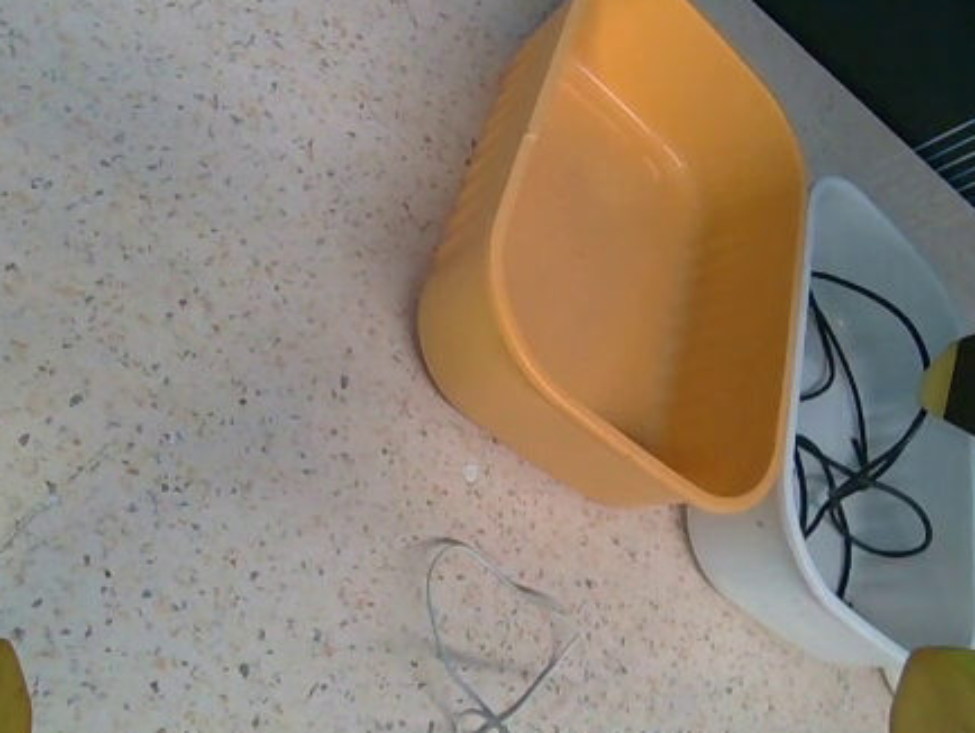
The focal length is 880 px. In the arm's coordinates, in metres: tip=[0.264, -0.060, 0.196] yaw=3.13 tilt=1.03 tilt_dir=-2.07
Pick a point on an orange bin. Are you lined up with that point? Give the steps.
Orange bin: at (612, 297)
Going straight down, the gripper lands at: (25, 707)
Gap right in the picture ≈ 0.230 m
Gap up in the picture ≈ 0.190 m
Picture right, in the arm's axes = (cos(yaw), sin(yaw)) = (cos(3.13), sin(3.13)) = (-1.000, 0.012)
Picture up, in the arm's axes = (-sin(yaw), cos(yaw)) = (-0.012, -1.000)
Move = gap right * picture right + gap up * picture up = 0.230 * (-1.000, 0.012) + 0.190 * (-0.012, -1.000) = (-0.232, -0.187) m
Target = tip + move = (0.264, -0.060) + (-0.232, -0.187) = (0.032, -0.247) m
Distance to move = sqrt((-0.232)^2 + (-0.187)^2) = 0.298 m
Lined up (within 0.02 m)? 0.298 >= 0.02, so no
